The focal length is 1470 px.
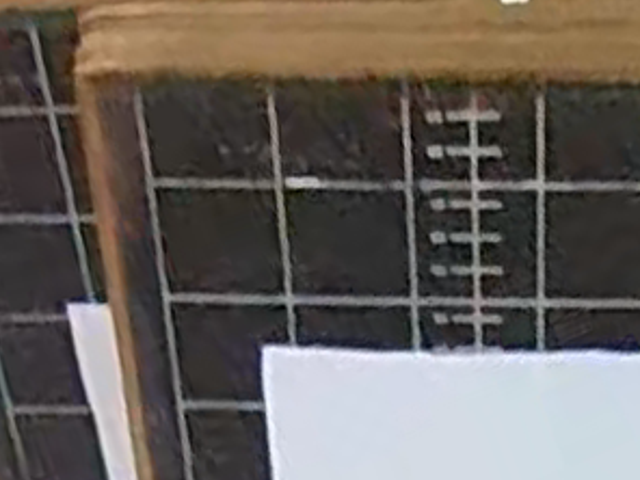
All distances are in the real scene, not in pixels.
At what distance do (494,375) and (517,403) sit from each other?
34 millimetres

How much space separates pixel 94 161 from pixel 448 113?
287mm

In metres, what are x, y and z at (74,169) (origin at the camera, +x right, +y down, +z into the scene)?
(-0.201, -0.057, 1.270)

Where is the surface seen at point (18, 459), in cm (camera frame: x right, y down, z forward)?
(-29.5, 21.9, 149.7)

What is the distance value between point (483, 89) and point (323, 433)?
33.4 centimetres

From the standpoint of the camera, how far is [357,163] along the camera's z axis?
1.131m

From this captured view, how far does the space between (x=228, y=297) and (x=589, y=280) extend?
291mm

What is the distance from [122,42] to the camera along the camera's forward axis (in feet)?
3.796

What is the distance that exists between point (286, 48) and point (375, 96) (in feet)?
0.263

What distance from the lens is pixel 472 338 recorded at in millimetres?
1190

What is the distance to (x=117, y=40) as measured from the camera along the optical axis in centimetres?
115.9

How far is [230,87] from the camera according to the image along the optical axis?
3.714ft

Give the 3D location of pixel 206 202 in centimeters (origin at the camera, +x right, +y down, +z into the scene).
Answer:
(-8.6, -2.8, 116.7)

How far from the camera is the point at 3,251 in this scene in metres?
1.353

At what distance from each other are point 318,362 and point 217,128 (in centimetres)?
21.3

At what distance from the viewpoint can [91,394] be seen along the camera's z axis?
1.422m

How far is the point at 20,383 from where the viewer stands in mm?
1449

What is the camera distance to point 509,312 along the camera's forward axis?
1.173m
